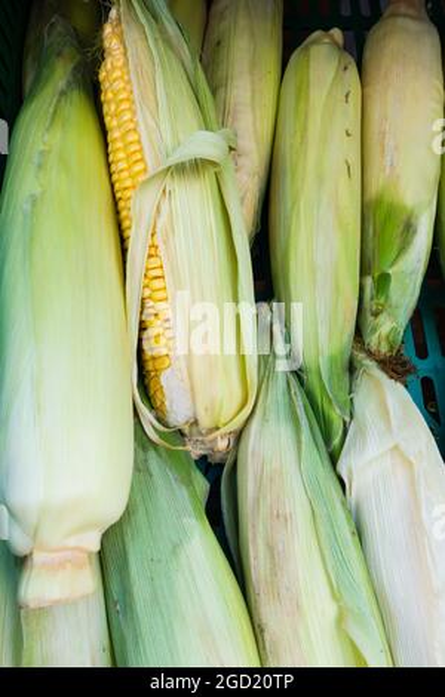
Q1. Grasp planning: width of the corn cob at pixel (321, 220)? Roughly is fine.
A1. 5 cm

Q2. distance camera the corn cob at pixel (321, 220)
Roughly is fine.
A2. 64 cm

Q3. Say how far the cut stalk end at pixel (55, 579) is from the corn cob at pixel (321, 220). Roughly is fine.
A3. 25 cm

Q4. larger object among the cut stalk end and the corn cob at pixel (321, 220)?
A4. The corn cob

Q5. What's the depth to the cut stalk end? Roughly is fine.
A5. 51 cm

